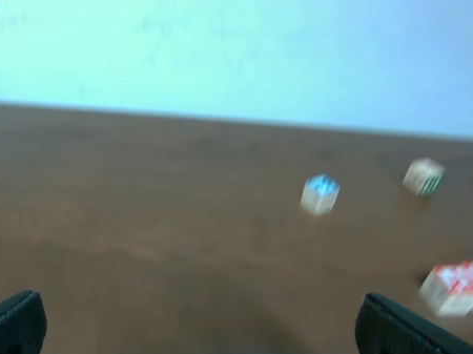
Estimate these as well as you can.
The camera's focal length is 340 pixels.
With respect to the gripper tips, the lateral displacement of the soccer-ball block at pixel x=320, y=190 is 6 inches right.
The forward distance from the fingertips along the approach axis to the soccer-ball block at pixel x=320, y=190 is 12 inches.
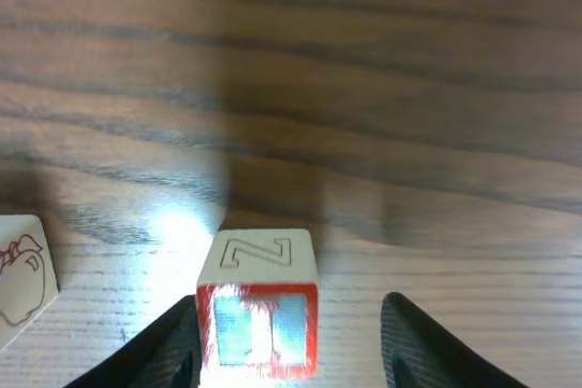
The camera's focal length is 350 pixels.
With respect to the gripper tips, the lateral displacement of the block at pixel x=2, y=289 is 3 inches left.
